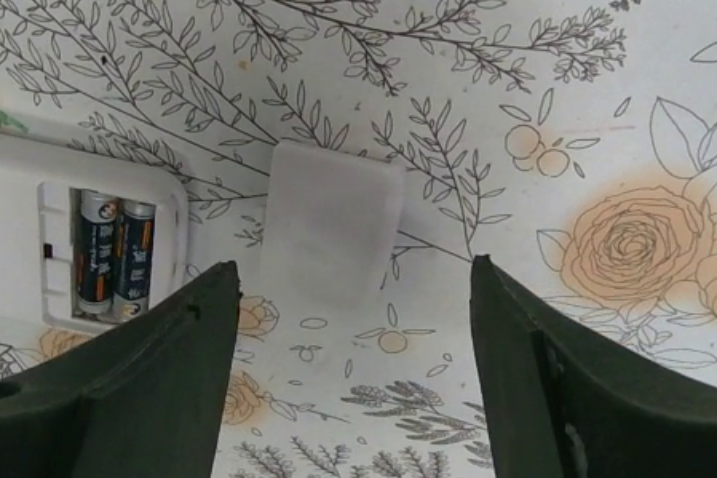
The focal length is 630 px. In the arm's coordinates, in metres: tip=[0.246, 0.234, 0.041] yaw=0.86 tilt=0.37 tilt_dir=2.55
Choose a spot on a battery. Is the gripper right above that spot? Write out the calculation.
Battery: at (98, 208)
Going straight down, the gripper lands at: (360, 216)
Offset right in the image ≈ -0.066 m
Offset up in the image ≈ 0.009 m
Image right, in the arm's axes = (cos(yaw), sin(yaw)) = (cos(0.86), sin(0.86)) = (0.652, 0.758)
Image up, in the arm's axes = (-sin(yaw), cos(yaw)) = (-0.758, 0.652)
Move = offset right · image right + offset up · image up = -0.066 · (0.652, 0.758) + 0.009 · (-0.758, 0.652) = (-0.050, -0.044) m
Goal = tip + move = (0.246, 0.234) + (-0.050, -0.044) = (0.196, 0.190) m
Length of the move = √((-0.050)² + (-0.044)²) = 0.067 m
Lined up (within 0.02 m)? 0.067 ≥ 0.02, so no
